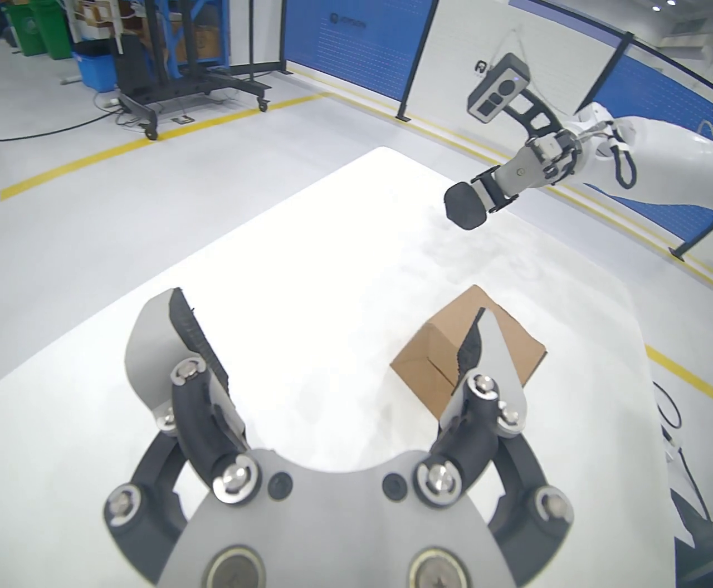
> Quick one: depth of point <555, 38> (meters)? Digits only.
1.78
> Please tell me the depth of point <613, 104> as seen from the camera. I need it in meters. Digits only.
1.81
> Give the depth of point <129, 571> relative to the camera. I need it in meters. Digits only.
0.13
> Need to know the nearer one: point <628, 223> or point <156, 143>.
point <156, 143>
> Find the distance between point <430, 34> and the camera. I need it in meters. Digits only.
2.19
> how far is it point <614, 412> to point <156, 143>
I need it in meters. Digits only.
2.19
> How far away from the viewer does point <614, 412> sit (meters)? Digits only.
0.30
